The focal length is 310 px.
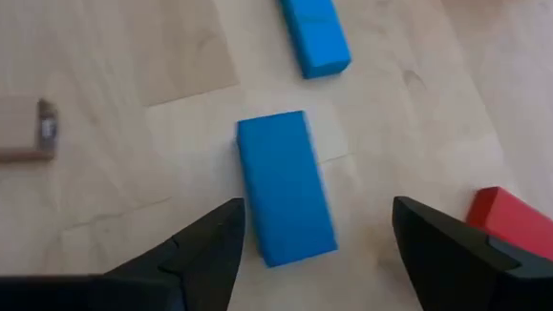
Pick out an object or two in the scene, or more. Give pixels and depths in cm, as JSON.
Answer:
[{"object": "longer blue bar", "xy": [309, 26], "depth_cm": 16.0}, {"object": "short blue brick", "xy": [286, 185], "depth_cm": 12.7}]

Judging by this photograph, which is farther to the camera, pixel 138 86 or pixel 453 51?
pixel 453 51

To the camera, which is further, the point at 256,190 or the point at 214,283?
the point at 256,190

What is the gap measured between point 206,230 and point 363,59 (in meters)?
0.141

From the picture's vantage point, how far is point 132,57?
0.157 m

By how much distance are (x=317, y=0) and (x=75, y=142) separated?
139mm

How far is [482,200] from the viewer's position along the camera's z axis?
0.539 feet

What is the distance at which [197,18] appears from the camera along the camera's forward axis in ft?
0.548

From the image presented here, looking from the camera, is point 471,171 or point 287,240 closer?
point 287,240

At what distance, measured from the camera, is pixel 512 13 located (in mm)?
204

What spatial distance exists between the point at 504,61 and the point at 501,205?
0.329ft

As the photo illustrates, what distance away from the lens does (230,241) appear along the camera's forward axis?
89 millimetres

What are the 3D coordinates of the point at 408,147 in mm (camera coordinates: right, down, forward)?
(74, -5, 172)

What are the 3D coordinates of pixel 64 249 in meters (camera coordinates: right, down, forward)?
(-0.092, 0.041, 0.136)

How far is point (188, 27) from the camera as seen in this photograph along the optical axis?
165 mm

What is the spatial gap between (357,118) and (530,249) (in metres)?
0.112

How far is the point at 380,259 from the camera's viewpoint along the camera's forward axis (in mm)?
156

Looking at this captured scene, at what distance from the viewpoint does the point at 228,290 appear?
9.0cm
